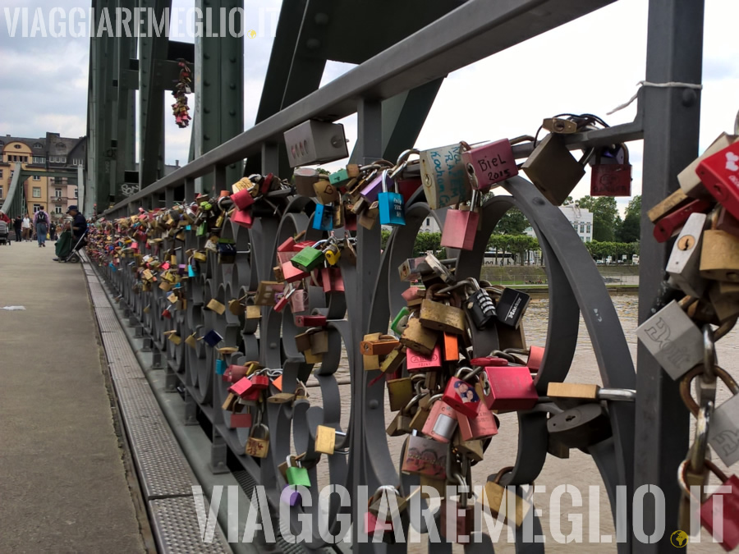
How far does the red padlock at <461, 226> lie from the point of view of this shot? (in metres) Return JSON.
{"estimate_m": 0.870}
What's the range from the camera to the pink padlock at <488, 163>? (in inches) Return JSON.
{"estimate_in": 32.2}
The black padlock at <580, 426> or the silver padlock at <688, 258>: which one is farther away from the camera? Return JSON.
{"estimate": "black padlock"}
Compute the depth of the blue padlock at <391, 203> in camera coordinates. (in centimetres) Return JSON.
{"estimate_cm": 98.3}
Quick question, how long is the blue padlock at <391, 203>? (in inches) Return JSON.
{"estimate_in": 2.2}
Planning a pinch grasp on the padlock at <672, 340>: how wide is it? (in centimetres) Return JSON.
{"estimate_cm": 4.3}
